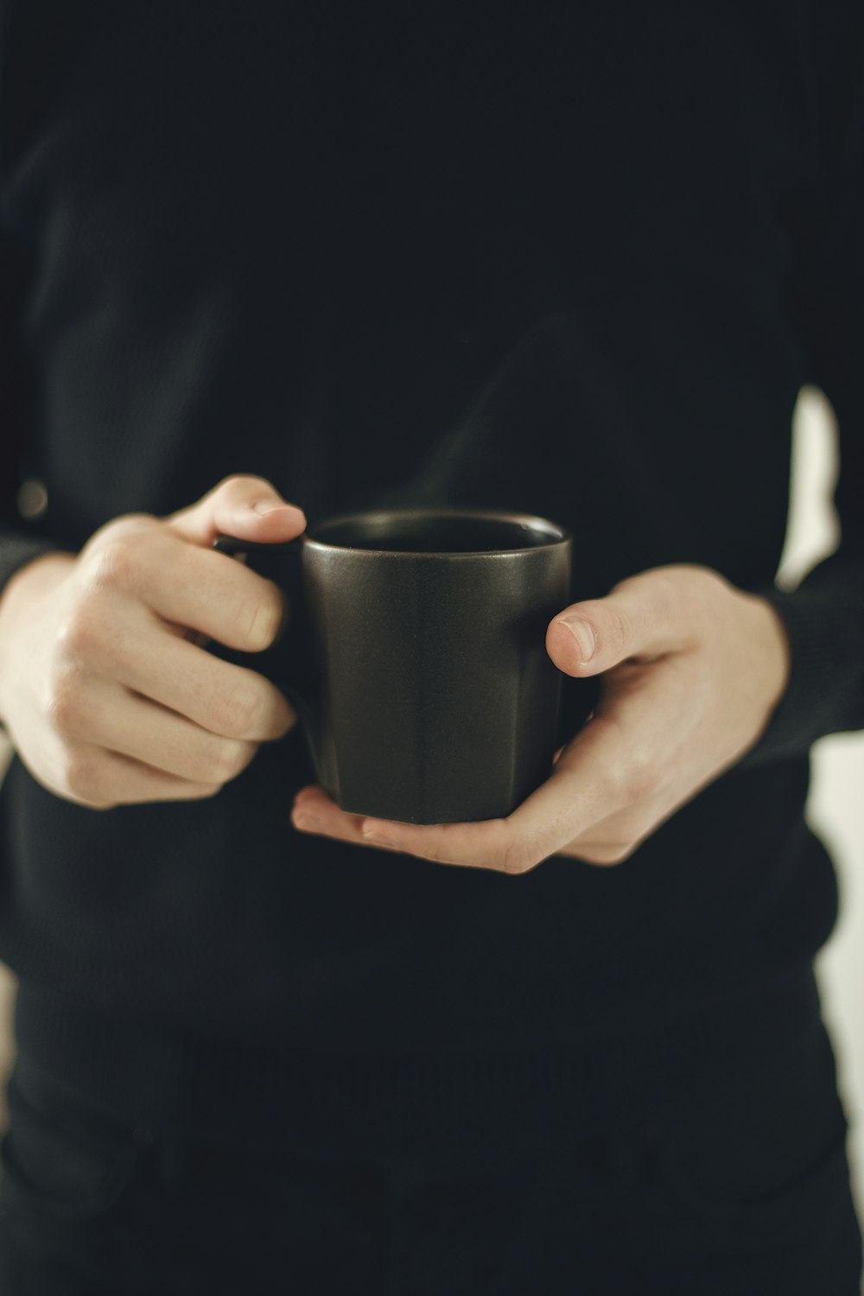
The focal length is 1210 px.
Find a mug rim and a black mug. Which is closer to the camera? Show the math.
Mug rim: at (447, 512), depth ≈ 39.7 cm
Black mug: at (424, 656), depth ≈ 34.4 cm
Depths: 34.4 < 39.7
Closer: black mug
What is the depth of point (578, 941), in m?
0.470
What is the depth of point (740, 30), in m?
0.448
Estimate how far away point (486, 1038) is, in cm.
46.4
